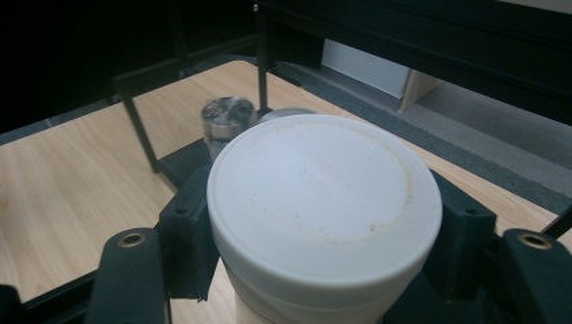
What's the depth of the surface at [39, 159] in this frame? 464 mm
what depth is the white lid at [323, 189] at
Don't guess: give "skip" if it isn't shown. 75 mm
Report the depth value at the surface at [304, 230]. 66 mm
